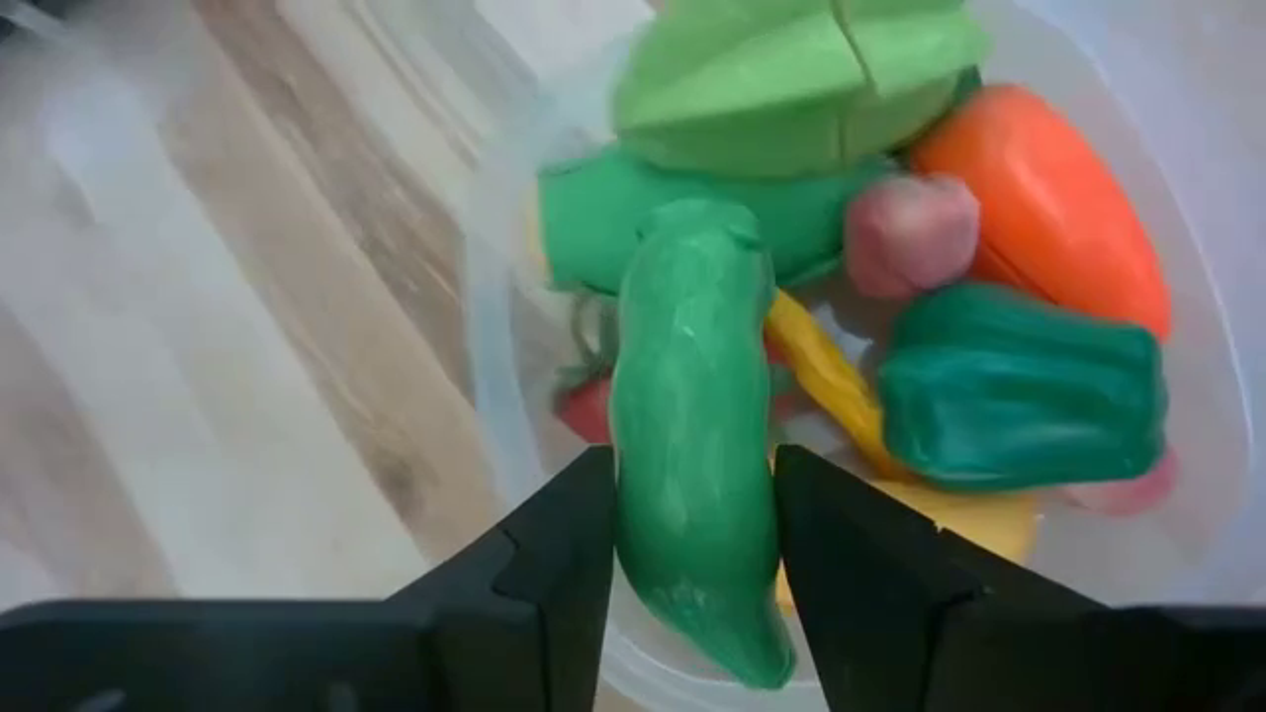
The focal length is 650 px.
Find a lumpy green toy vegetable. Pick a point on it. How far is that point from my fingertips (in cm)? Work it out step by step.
Where the fingertips would meet: pixel (698, 470), depth ≈ 10.9 cm
Lumpy green toy vegetable: pixel (697, 533), depth ≈ 8.7 cm
Forward = object depth - fingertip depth = 8.7 - 10.9 = -2.2 cm
Right of the fingertips ≈ -0.2 cm
Down from the fingertips ≈ 0.5 cm
Total distance = √(forward² + right² + down²) = √((-2.2)² + (-0.2)² + 0.5²) = 2.3 cm
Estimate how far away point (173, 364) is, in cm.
24.7
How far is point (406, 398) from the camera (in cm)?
22.1
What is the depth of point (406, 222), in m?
0.230
